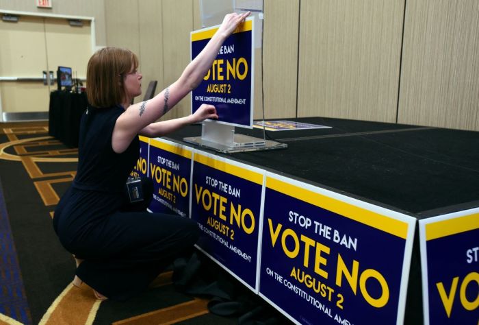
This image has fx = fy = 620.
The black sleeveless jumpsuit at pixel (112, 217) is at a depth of 258 centimetres.
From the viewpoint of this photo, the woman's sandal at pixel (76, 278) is 279 centimetres away.
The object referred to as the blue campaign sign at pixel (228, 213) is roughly 59 centimetres long.
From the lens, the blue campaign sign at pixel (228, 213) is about 259 centimetres away.
